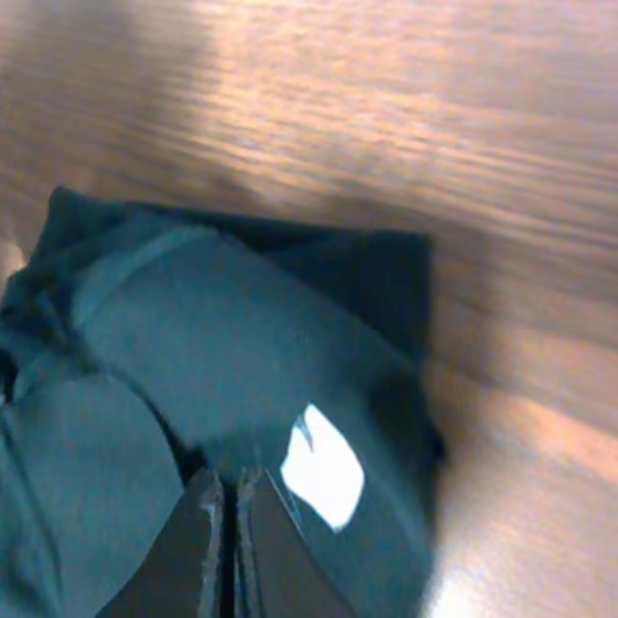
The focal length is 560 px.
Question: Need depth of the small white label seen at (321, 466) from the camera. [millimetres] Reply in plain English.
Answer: From where the picture was taken, the small white label seen at (321, 466) is about 197 millimetres away.

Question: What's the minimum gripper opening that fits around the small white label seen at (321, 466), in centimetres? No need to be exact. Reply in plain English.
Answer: Edge to edge, the small white label seen at (321, 466) spans 3 centimetres.

